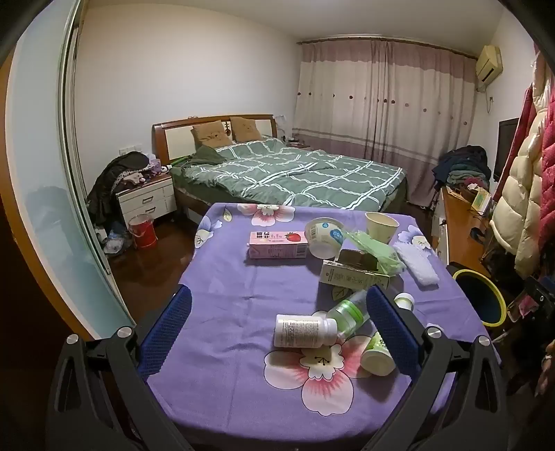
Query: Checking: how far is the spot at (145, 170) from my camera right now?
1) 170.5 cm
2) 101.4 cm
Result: 1)
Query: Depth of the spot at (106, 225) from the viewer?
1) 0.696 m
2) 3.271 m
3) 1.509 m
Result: 3)
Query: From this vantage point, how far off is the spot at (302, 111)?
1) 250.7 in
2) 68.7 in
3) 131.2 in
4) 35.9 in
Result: 3)
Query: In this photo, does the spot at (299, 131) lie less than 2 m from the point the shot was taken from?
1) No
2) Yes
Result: 1)
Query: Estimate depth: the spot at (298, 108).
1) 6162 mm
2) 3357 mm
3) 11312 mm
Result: 2)
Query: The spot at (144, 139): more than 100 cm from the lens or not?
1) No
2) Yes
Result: 2)
